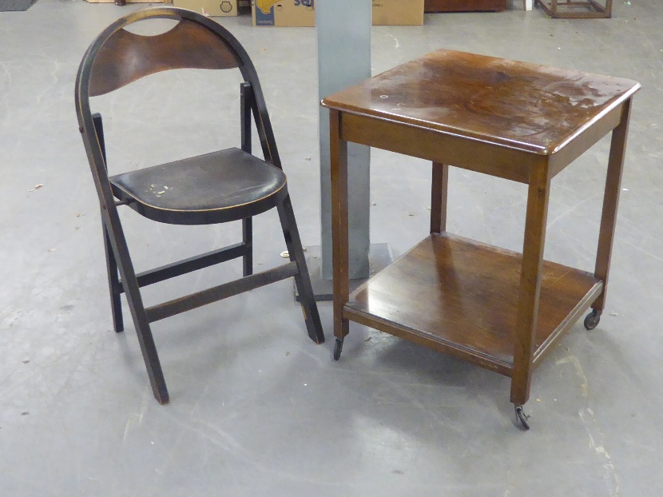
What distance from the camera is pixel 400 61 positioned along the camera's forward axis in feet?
15.1

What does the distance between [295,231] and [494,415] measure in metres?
0.72

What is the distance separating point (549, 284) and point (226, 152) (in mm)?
986

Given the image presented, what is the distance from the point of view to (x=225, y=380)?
2185 mm

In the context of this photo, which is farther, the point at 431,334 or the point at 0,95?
the point at 0,95

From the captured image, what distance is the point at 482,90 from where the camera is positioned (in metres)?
1.99

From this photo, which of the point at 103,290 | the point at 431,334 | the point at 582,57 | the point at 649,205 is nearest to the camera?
the point at 431,334

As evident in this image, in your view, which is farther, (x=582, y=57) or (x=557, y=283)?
(x=582, y=57)

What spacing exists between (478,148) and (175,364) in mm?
1035

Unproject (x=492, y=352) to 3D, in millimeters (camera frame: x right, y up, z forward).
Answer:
(395, -256, 2005)

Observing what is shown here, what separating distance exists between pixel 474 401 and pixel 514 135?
731 mm

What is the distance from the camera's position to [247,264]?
2606 mm

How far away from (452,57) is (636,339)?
95 centimetres

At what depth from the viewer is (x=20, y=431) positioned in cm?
202

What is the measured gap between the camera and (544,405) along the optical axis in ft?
6.79

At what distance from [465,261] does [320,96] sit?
64 centimetres

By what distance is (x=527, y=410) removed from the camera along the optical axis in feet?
6.74

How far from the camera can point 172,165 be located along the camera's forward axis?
7.39 feet

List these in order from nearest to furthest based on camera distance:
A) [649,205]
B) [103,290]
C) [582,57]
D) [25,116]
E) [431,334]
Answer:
1. [431,334]
2. [103,290]
3. [649,205]
4. [25,116]
5. [582,57]

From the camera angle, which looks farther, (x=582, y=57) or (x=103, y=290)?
(x=582, y=57)

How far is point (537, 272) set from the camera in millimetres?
1823

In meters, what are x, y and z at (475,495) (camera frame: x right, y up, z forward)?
(0.32, -0.54, 1.80)

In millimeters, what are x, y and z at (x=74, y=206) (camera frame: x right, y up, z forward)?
(-958, 157, 3088)
